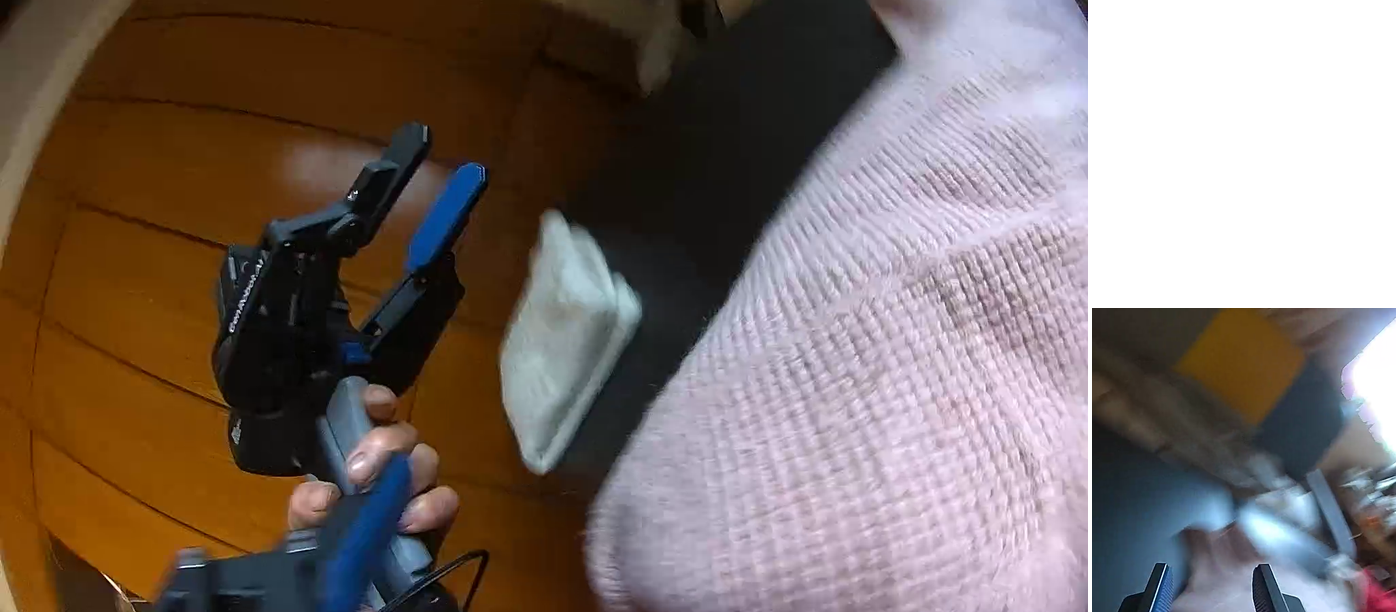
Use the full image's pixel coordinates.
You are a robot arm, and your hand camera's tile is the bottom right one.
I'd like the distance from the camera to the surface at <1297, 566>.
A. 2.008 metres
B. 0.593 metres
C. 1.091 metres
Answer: B. 0.593 metres
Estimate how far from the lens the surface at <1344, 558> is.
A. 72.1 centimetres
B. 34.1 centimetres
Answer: A. 72.1 centimetres
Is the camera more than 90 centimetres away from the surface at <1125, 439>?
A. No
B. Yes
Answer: A. No
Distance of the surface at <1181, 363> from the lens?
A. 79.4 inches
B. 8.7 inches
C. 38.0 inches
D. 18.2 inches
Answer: C. 38.0 inches
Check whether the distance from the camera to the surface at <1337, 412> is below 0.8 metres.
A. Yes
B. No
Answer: B. No
